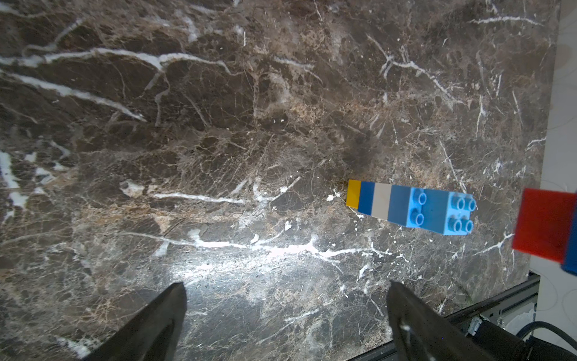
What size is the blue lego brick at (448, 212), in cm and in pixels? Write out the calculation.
Actual size ≈ 3.1 cm
Endpoints: (445, 234), (451, 191)
Size in pixels = sqrt((451 - 445)^2 + (234 - 191)^2) = 43 px
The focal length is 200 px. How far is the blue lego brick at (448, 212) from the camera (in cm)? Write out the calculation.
Distance = focal length * actual size / size in pixels = 200 * 3.1 / 43 = 14.4 cm
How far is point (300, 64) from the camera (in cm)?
22.1
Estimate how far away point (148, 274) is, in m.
0.180
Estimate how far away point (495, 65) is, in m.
0.371
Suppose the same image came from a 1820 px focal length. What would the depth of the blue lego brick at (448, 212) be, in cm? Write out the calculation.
Distance = focal length * actual size / size in pixels = 1820 * 3.1 / 43 = 131.2 cm
